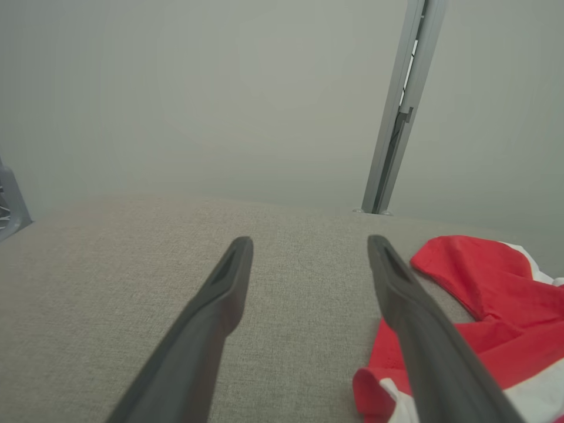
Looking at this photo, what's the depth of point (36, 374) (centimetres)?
About 19.7 centimetres.
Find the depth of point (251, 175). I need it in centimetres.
Somewhere near 72.6 centimetres.
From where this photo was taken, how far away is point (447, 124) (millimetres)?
About 613 millimetres.
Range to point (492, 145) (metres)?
Estimated at 0.617 metres.
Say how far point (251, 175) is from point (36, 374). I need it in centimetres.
It comes to 57.0 centimetres.
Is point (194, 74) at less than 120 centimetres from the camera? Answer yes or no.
yes
